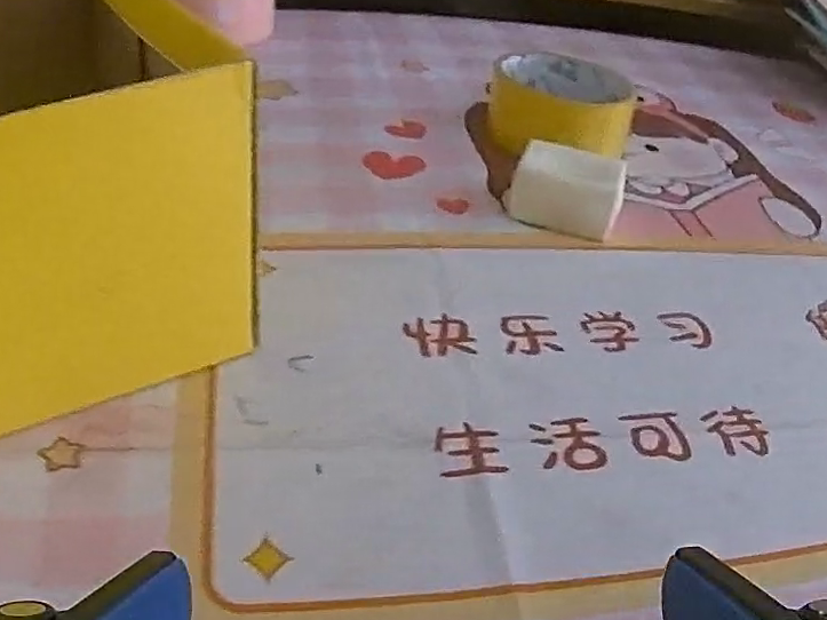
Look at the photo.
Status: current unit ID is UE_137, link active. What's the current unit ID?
The current unit ID is UE_137.
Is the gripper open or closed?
Open
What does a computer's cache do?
It keeps frequently used data close at hand so it can be fetched faster.
Give me the range from the camera to the cream block at (565, 188). In meters, please.
0.402 m
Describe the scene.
A yellow open-topped box, a roll of yellow tape and a small white block sit on a pink and white patterned mat. The mat is decorated with hearts, stars, a cartoon character and Chinese writing. Two blue gripper tips show at the bottom corners.
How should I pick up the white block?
Close the gripper gently on two opposite sides of it, taking care not to knock the tape roll right behind it.
